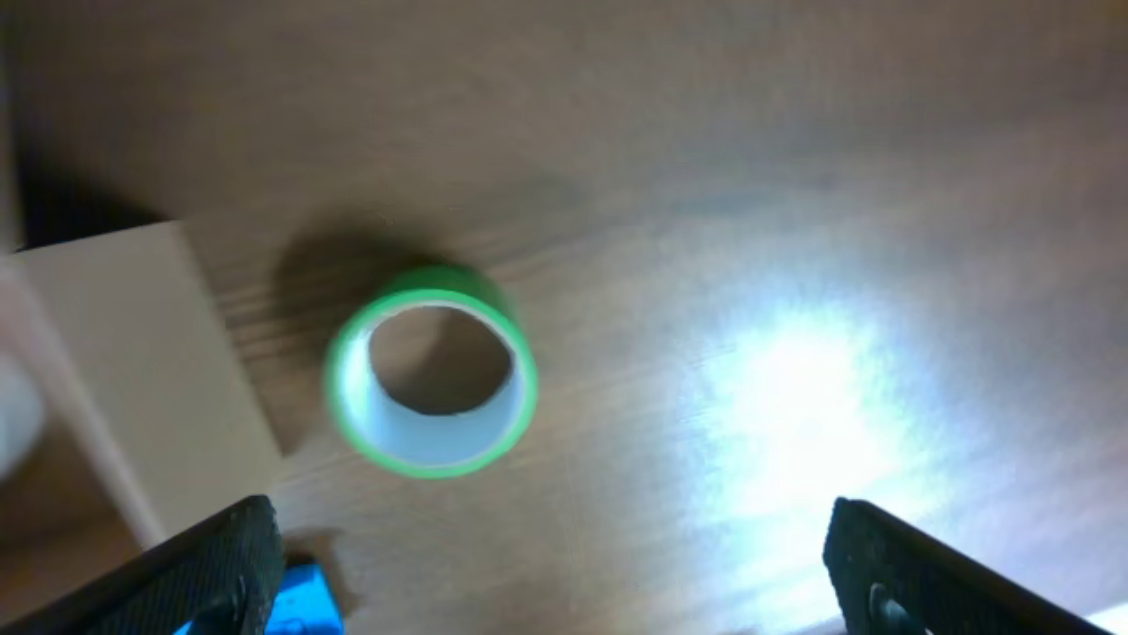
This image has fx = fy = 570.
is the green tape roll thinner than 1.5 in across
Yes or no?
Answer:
No
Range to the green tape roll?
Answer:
It's roughly 11.0 in from the lens.
